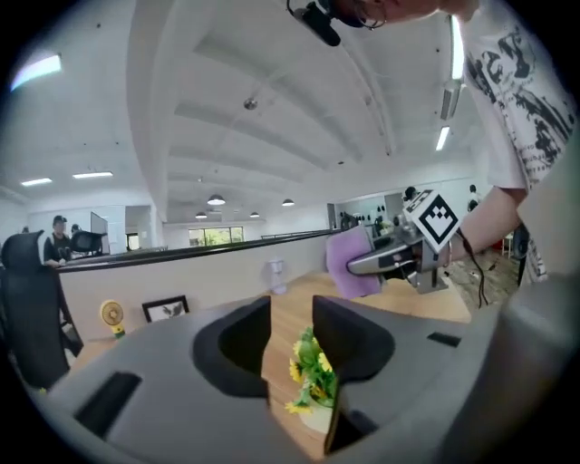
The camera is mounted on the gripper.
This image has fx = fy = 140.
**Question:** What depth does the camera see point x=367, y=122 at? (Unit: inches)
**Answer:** I'd say 107.0 in.

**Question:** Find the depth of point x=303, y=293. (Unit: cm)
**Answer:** Roughly 60.9 cm.

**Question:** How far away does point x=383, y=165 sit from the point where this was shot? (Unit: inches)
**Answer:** That's 164.2 in.

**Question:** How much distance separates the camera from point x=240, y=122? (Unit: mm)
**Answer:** The depth is 2646 mm.

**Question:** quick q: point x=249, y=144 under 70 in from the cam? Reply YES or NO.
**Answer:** NO

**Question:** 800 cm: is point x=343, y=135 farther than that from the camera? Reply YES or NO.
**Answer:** NO

